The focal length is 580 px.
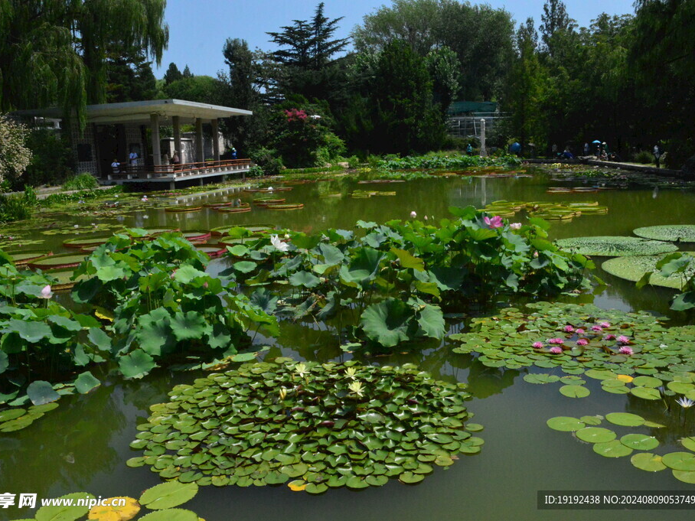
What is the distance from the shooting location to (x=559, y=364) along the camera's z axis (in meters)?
3.48

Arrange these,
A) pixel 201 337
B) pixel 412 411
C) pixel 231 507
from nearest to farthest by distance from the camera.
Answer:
pixel 231 507 → pixel 412 411 → pixel 201 337

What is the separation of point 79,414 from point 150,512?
1.21m

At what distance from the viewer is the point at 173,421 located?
297cm

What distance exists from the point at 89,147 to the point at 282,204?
9.93 metres

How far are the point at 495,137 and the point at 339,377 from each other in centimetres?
3154

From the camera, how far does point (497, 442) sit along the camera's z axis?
2693mm

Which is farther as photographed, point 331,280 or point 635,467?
point 331,280

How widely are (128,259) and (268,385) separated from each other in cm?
190

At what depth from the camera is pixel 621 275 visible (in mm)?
5269

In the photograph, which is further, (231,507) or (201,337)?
(201,337)

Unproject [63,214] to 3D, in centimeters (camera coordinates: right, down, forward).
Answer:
(-572, -93, 1184)

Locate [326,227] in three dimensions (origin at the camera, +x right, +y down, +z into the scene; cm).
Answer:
(-33, -51, 904)

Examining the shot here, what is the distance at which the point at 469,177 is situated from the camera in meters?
19.2

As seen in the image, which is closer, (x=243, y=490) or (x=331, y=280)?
(x=243, y=490)

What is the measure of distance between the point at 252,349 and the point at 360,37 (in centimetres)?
4487

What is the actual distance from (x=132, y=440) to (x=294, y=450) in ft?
2.91

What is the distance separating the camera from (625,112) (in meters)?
22.4

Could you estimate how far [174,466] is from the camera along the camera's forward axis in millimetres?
2560

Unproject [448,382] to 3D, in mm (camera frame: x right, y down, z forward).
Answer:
(595, 714, 3408)

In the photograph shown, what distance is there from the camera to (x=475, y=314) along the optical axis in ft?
15.0

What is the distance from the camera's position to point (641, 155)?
21.4m

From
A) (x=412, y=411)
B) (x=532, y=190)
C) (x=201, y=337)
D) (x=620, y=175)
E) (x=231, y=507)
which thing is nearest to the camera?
(x=231, y=507)
